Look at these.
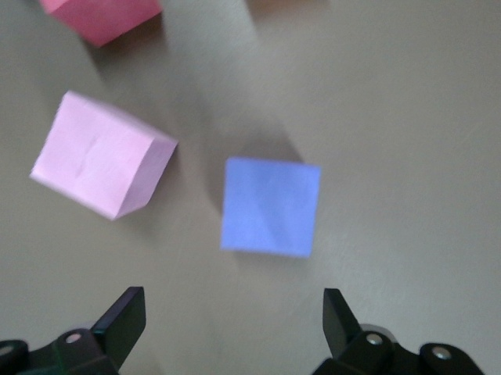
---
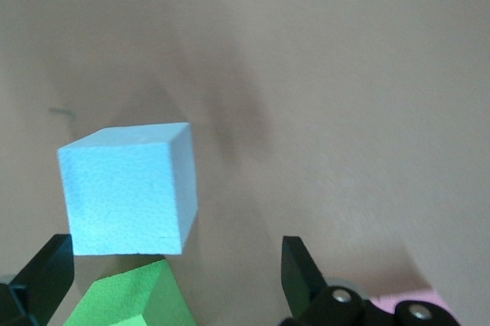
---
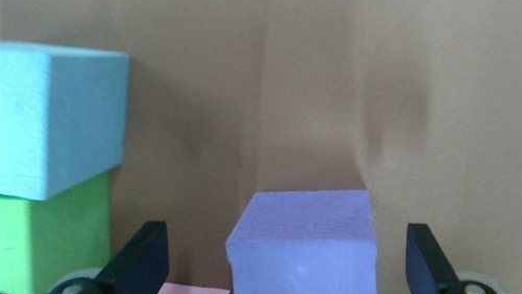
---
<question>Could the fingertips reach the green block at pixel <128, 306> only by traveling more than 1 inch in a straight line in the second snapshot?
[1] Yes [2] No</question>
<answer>1</answer>
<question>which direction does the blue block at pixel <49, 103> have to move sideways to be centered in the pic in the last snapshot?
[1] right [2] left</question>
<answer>1</answer>
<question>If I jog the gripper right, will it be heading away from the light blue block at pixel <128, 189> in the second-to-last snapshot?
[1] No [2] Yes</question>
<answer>2</answer>
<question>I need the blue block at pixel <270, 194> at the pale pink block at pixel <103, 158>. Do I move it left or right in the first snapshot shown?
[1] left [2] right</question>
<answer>1</answer>
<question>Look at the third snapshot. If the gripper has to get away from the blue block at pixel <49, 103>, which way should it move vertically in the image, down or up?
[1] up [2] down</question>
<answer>2</answer>
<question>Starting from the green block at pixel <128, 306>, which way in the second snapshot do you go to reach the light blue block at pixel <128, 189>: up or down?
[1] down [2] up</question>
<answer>2</answer>
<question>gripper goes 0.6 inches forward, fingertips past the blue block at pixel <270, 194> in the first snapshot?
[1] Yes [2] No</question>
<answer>2</answer>
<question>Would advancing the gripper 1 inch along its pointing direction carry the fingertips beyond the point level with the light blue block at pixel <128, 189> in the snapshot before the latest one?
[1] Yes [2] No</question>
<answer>1</answer>
